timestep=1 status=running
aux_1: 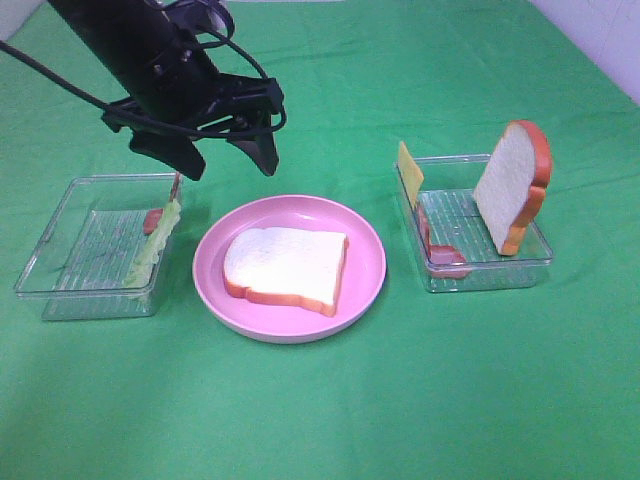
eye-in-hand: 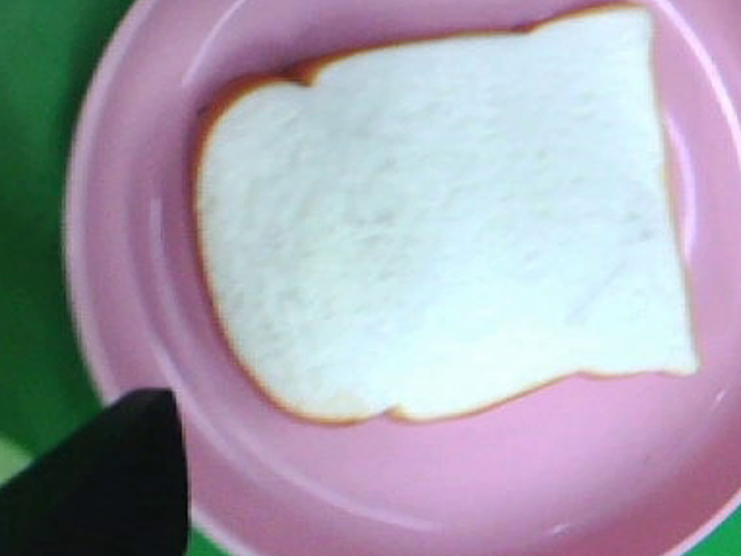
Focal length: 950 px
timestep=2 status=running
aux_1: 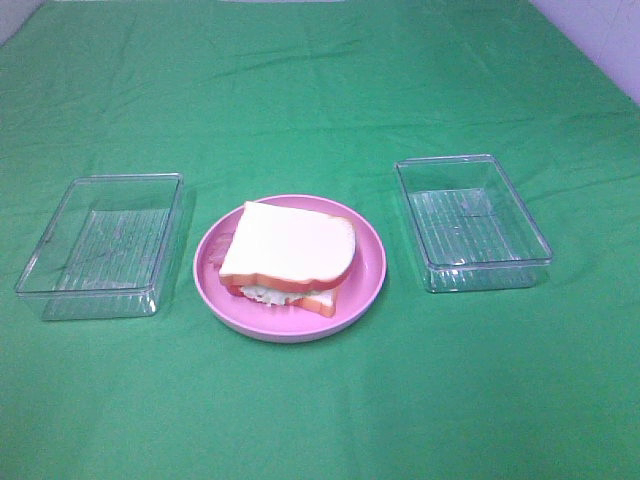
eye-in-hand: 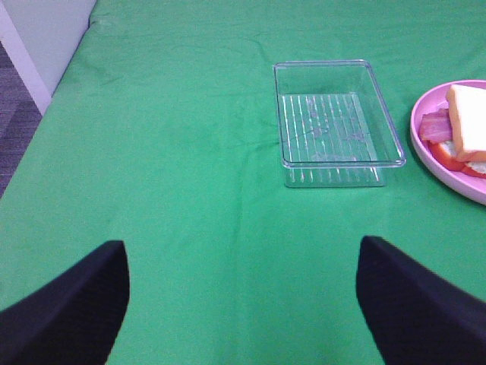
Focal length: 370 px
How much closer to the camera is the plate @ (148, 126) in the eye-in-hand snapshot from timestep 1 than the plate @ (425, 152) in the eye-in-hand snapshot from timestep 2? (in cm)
20.6 centimetres

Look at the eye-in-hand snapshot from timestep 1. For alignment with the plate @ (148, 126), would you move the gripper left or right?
left

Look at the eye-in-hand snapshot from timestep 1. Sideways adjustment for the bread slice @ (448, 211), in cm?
0.4 centimetres left

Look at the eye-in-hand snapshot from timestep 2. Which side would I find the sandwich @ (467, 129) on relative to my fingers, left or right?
right

